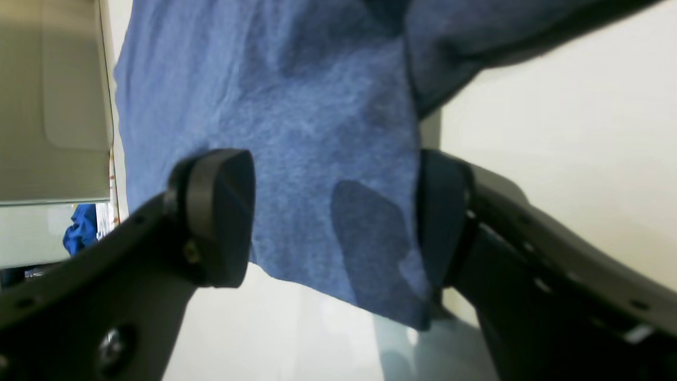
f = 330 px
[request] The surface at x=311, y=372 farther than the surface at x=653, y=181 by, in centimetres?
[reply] 10.2
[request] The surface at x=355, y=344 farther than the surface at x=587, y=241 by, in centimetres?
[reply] 6.7
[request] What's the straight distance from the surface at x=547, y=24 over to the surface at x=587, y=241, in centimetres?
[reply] 6.4
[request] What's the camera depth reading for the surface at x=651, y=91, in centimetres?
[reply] 8.0
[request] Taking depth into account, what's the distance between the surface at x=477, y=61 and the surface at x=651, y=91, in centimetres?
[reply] 4.9
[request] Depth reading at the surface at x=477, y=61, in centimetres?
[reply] 11.1
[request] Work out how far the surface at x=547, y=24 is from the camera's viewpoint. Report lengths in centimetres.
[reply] 9.2
